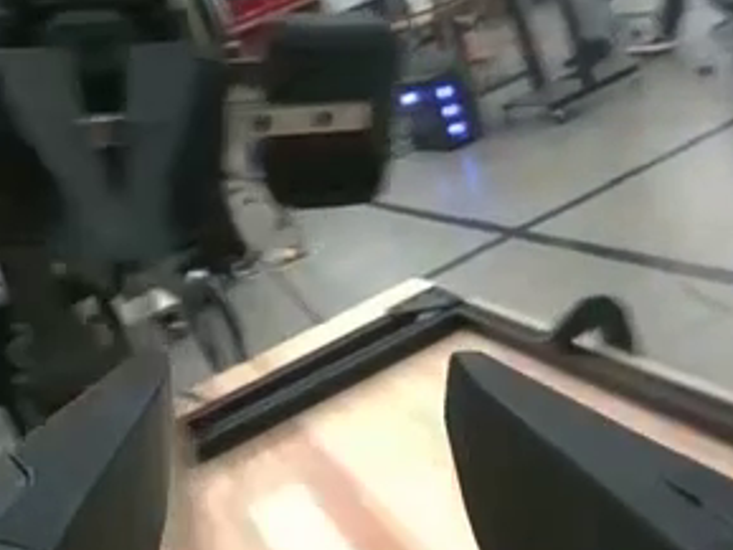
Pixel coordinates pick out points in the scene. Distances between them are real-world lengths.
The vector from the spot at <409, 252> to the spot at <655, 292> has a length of one hundred twenty-one centimetres.
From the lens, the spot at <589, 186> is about three hundred seventy-two centimetres away.
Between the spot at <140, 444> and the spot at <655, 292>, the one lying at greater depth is the spot at <655, 292>.
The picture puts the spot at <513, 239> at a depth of three hundred fifty-one centimetres.
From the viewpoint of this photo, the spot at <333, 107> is twenty-six centimetres away.
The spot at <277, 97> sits twenty-six centimetres from the camera.
